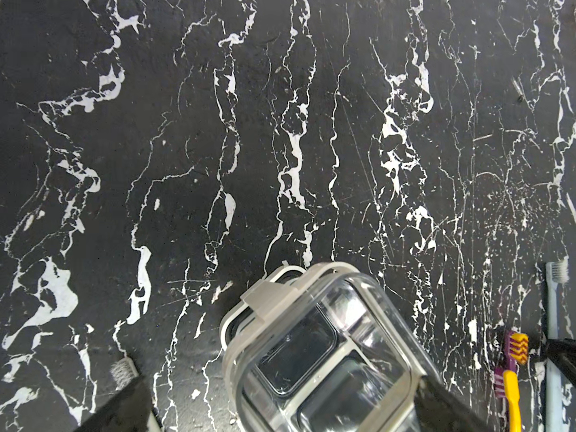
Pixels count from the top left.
The light blue toothbrush is positioned to the gripper's right.
The approach depth from the fingertips to the light blue toothbrush is about 19 cm.
